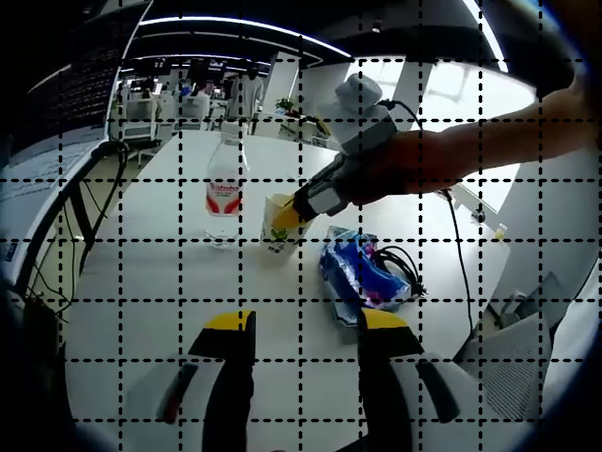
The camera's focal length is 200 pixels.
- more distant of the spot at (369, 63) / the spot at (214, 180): the spot at (369, 63)
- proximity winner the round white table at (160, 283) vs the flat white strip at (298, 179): the round white table
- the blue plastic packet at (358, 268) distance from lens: 0.28 m
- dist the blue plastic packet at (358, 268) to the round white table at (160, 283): 0.28 m
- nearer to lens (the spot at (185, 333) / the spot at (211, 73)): the spot at (185, 333)
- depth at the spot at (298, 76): 5.38 m
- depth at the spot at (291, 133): 3.99 m
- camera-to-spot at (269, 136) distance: 3.07 m
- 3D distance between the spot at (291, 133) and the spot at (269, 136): 1.08 m
